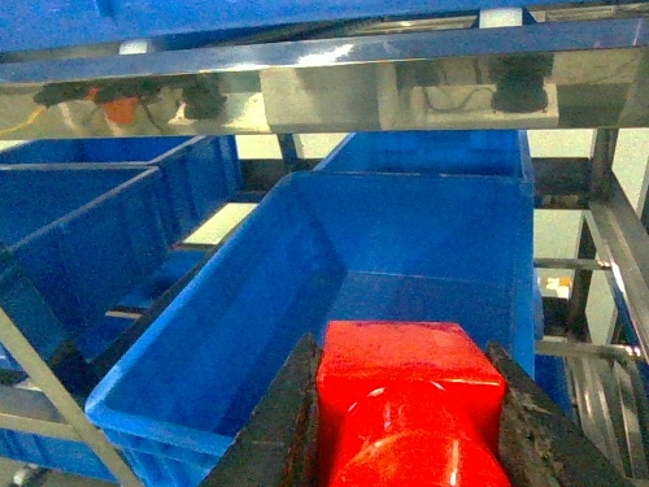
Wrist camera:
lens-to-point <201, 181> distance: 43.5 in
real distance point <127, 442> to the large blue crate at <357, 290>: 16.4 in
depth of the red block at <409, 431>: 2.8 in
depth to the large blue crate at <357, 290>: 29.8 in
farther from lens, point <634, 249> or point <179, 459>: point <634, 249>
point <1, 20> depth estimate: 14.9 in
